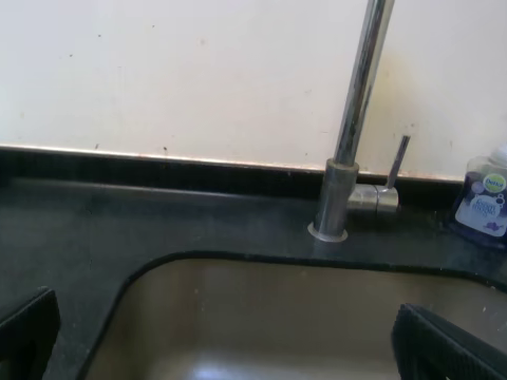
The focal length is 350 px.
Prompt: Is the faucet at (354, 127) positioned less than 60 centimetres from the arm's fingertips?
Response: Yes

